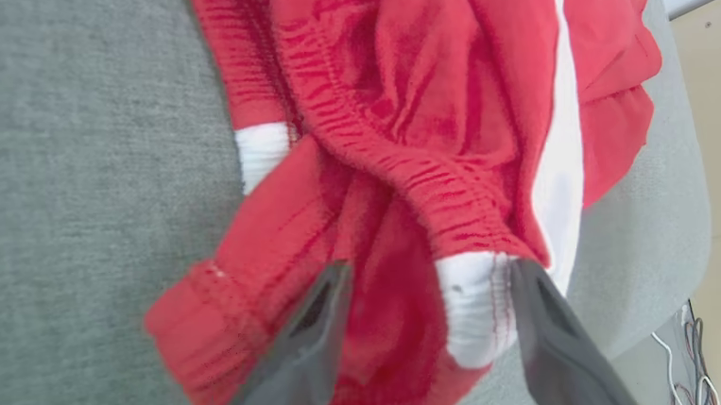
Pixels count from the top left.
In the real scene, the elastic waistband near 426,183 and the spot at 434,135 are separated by 0.027 m, point to point.
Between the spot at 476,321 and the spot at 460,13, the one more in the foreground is the spot at 476,321.
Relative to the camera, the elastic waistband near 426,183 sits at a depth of 0.111 m.
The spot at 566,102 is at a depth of 0.131 m.
